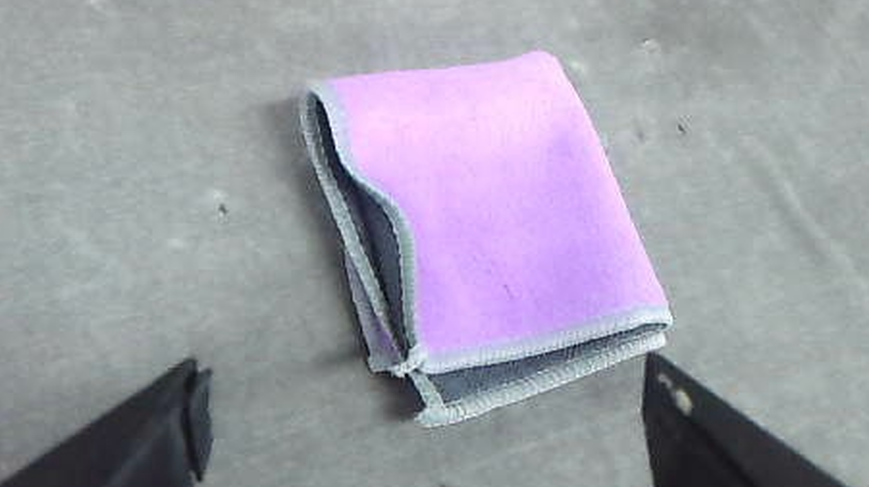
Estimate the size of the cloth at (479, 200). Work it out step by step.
True size ≈ 12.5 cm
Opposite edges: (443, 70), (534, 391)
Apparent size = √((534 − 443)² + (391 − 70)²) = 334 px
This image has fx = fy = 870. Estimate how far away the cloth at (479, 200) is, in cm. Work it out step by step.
Depth = focal length × true size / apparent size = 870 × 12.5 / 334 = 32.6 cm
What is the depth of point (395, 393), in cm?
30.1
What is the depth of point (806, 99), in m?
0.45
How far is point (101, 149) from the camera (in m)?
0.31
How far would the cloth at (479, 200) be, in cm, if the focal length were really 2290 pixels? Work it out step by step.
Depth = focal length × true size / apparent size = 2290 × 12.5 / 334 = 85.7 cm
